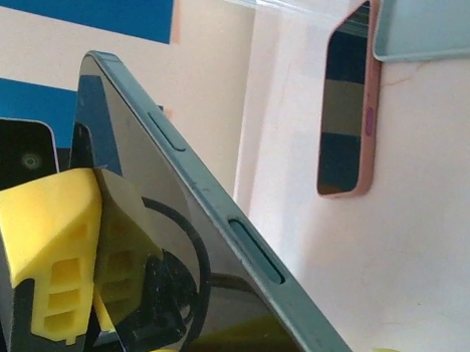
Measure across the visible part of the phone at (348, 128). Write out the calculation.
Physical size ~ 14.9 cm
Opposite edges: (344, 196), (356, 10)
Apparent size = sqrt((356 - 344)**2 + (196 - 10)**2) = 186 px
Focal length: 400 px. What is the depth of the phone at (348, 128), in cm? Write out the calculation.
Distance from the camera = focal length * physical size / apparent size = 400 * 14.9 / 186 = 32.0 cm
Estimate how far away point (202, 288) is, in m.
0.088
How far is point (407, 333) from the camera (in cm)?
23.8
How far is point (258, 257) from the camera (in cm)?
7.4
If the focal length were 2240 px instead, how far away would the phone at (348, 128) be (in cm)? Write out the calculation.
Distance from the camera = focal length * physical size / apparent size = 2240 * 14.9 / 186 = 179.4 cm
